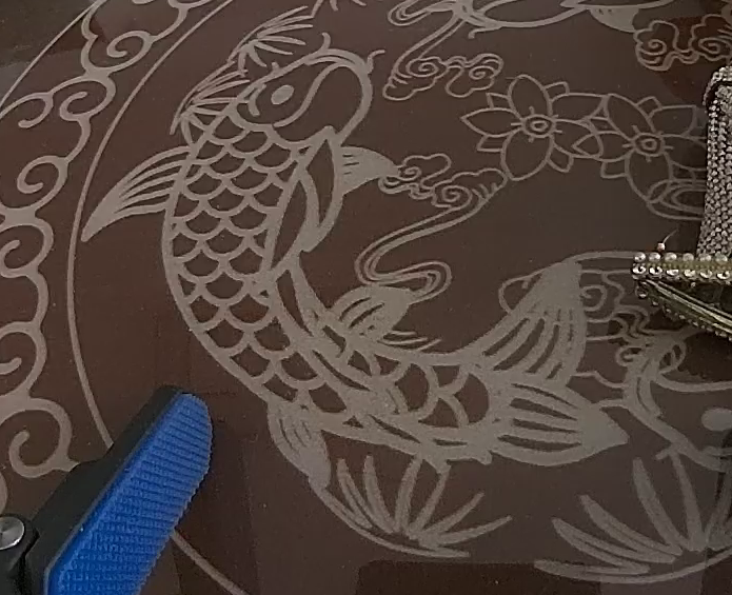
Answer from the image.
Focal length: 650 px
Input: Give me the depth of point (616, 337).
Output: Looks like 11.8 cm.
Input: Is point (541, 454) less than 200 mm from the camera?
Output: Yes
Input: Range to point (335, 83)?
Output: It's 16.1 cm away.
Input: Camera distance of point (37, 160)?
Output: 16.5 cm or so.
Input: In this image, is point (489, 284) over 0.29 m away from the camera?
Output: No
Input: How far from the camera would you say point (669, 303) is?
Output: It's roughly 11.2 cm from the lens.
